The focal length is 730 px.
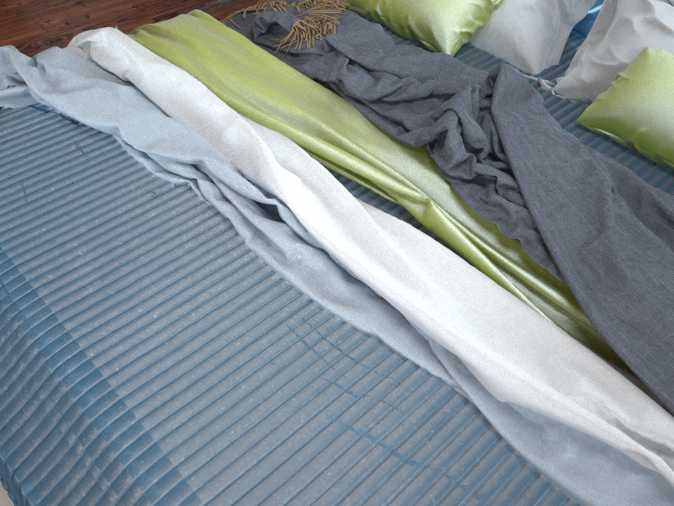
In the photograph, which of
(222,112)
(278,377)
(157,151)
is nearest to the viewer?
(278,377)

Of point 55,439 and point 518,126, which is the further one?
point 518,126

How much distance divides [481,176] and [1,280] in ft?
3.38

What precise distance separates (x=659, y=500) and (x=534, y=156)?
0.73m

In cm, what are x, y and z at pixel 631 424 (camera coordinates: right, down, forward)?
(47, 27, 126)

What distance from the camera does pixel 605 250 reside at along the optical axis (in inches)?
57.2

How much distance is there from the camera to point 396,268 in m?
1.52

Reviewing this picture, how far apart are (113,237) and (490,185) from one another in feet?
2.69

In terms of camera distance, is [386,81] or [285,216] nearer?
[285,216]

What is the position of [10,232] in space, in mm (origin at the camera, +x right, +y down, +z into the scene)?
(-694, -42, 1549)

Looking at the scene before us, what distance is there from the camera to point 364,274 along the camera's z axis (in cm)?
144

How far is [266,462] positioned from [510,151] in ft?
2.75

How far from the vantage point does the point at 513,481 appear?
128cm

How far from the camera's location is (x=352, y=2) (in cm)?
234

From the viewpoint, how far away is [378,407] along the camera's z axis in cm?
135

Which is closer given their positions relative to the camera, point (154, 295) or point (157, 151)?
point (154, 295)

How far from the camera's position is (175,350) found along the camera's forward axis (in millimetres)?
1387

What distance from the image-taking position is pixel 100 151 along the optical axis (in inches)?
69.3

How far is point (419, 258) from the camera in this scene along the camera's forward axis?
1.55 m

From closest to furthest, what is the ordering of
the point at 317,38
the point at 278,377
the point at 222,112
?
the point at 278,377 < the point at 222,112 < the point at 317,38

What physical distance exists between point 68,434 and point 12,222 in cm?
52

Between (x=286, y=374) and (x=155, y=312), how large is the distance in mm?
285

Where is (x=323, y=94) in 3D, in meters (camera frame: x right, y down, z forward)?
(-0.03, -0.41, 1.89)
